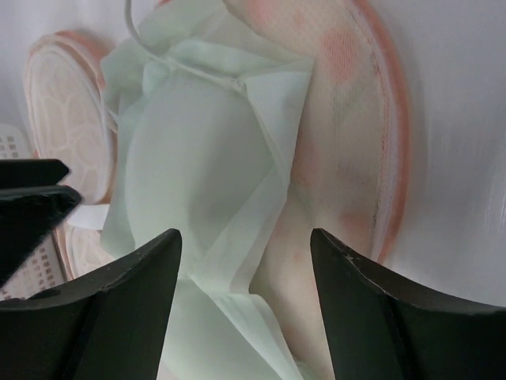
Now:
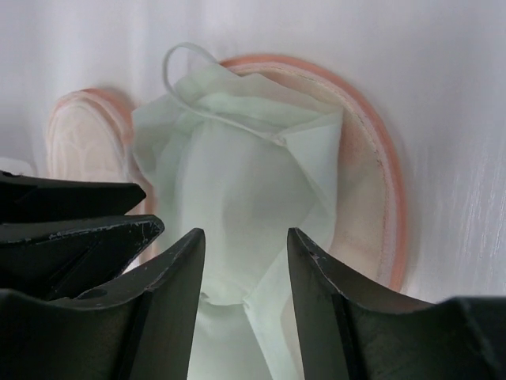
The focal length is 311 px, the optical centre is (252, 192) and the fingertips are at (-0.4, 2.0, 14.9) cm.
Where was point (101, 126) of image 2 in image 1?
[77, 74]
